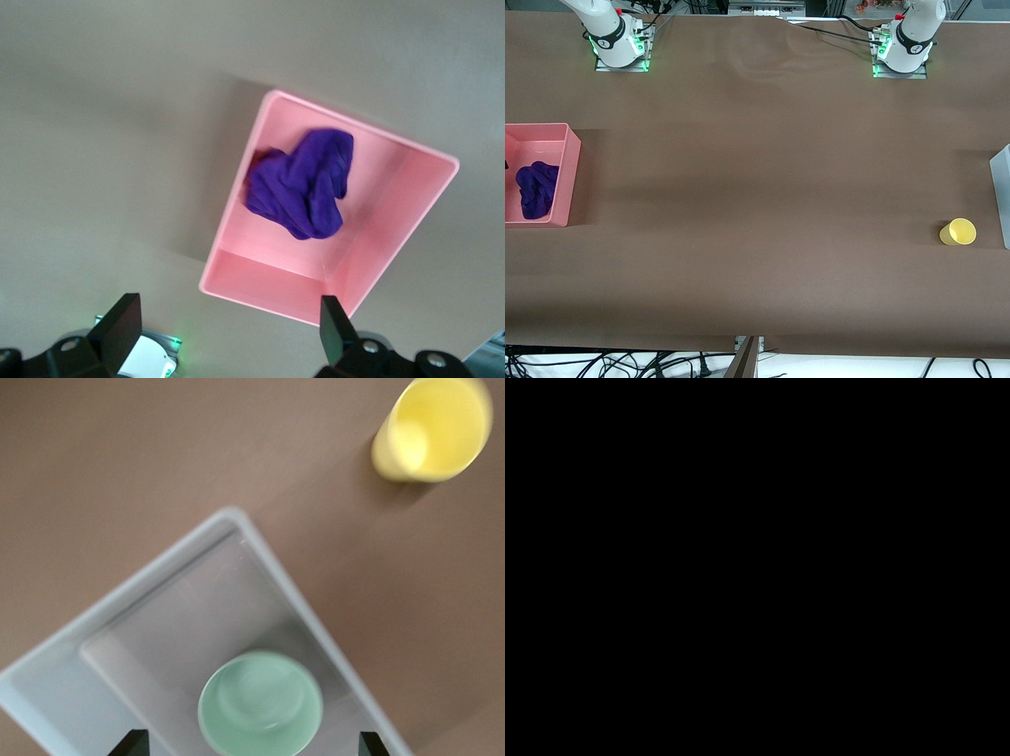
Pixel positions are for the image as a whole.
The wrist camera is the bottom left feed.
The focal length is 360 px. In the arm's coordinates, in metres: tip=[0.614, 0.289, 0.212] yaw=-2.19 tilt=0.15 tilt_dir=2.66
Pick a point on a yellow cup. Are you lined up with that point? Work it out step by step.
Yellow cup: pixel (434, 428)
Going straight down, the gripper lands at: (263, 613)
Offset right in the picture ≈ 0.163 m
Offset up in the picture ≈ 0.176 m
Picture right, in the arm's axes = (cos(yaw), sin(yaw)) = (cos(-2.19), sin(-2.19)) = (-0.580, -0.814)
Picture up, in the arm's axes = (-sin(yaw), cos(yaw)) = (0.814, -0.580)
Move = offset right * picture right + offset up * picture up = 0.163 * (-0.580, -0.814) + 0.176 * (0.814, -0.580) = (0.049, -0.235) m
Goal = tip + move = (0.614, 0.289) + (0.049, -0.235) = (0.663, 0.054) m
Length of the move = sqrt(0.049^2 + (-0.235)^2) = 0.240 m
Lined up (within 0.02 m)? 0.240 >= 0.02, so no
